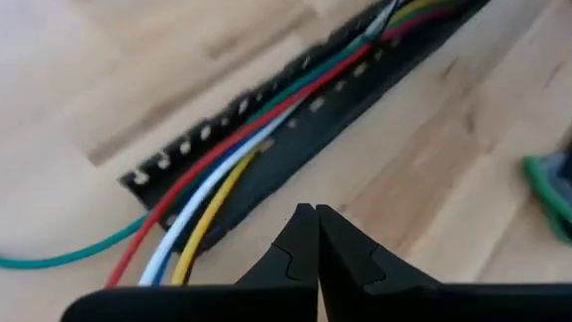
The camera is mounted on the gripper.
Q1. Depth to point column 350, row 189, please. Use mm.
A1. 221 millimetres.

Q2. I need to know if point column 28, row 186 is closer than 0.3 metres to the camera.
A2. Yes.

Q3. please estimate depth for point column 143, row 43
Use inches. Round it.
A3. 8 inches.

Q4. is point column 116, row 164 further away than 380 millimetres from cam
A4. No.

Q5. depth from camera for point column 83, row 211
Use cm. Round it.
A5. 18 centimetres.

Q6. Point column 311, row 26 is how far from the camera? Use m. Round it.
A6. 0.25 metres.

